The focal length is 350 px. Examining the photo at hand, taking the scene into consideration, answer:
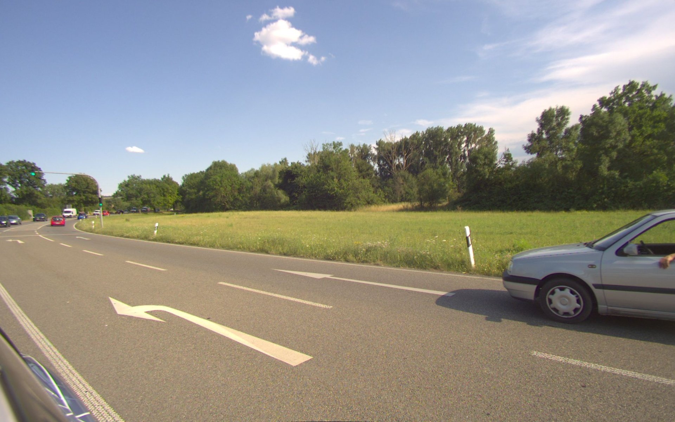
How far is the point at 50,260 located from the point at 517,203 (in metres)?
40.9

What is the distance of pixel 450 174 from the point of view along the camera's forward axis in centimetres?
6510

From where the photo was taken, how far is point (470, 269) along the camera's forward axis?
27.0 ft

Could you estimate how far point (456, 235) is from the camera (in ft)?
48.6

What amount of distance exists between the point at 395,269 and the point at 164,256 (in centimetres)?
926

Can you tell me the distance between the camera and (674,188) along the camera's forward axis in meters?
29.3

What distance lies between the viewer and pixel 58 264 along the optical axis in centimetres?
1150

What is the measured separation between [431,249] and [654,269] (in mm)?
6891

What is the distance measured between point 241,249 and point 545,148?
3719cm

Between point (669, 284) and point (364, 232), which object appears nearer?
point (669, 284)

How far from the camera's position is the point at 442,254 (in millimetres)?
10430

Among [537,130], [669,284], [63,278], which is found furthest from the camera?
[537,130]

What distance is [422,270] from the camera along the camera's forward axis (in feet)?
28.7

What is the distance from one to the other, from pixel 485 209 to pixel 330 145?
112ft

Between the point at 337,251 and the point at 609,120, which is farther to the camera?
the point at 609,120

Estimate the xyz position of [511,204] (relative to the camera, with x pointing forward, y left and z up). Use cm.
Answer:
(3978, -2033, 61)

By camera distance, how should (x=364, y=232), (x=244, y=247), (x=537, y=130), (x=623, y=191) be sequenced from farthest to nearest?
(x=537, y=130) → (x=623, y=191) → (x=364, y=232) → (x=244, y=247)

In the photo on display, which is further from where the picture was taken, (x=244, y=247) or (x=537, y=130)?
(x=537, y=130)

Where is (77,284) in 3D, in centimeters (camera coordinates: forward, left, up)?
(793, 576, -164)

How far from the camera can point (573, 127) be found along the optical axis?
39641 mm

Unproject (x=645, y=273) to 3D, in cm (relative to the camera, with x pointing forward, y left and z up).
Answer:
(397, -355, -70)

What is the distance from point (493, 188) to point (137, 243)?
124 ft

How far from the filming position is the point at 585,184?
34709 mm
